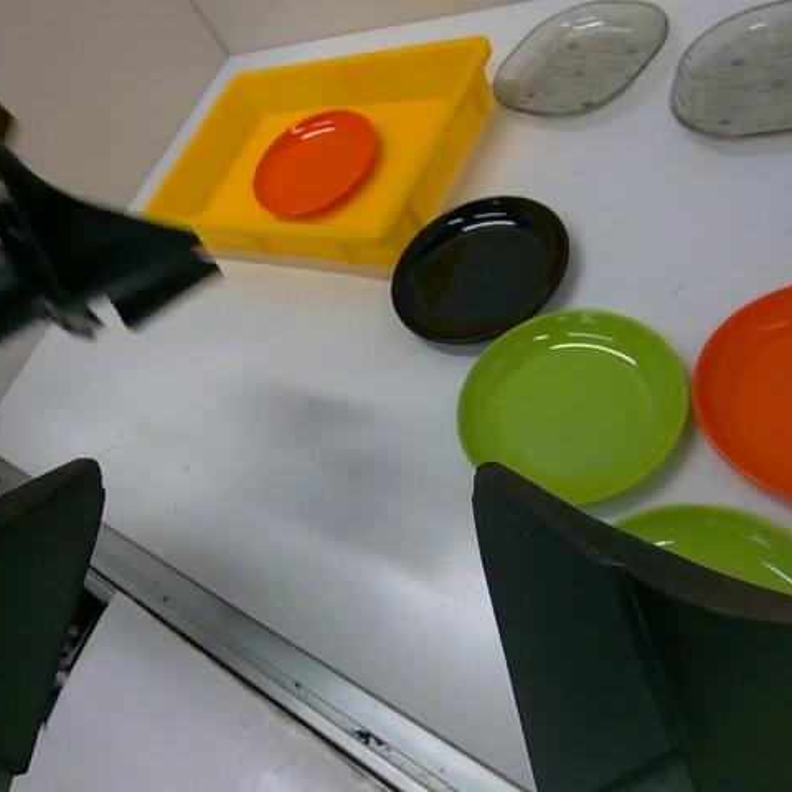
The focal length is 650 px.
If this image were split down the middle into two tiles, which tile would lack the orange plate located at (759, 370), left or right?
left
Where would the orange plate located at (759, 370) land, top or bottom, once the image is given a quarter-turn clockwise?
bottom
